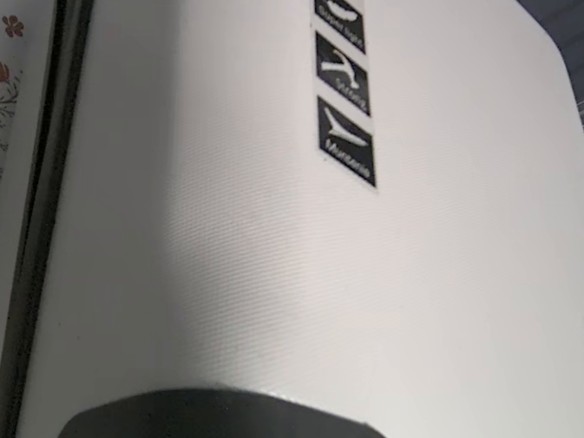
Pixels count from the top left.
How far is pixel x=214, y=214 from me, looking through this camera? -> 6.1 inches
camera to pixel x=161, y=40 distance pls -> 7.3 inches
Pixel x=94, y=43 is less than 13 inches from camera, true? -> yes
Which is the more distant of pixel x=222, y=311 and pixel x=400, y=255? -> pixel x=400, y=255
